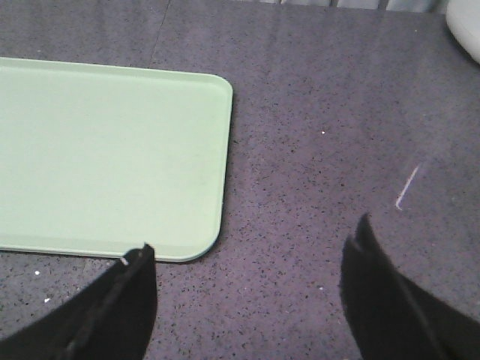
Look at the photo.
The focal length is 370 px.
side offset from the fingertips to the tray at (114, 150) (cm; count left as positive) ... 13.6
the tray distance along gripper axis (cm) ... 27.7
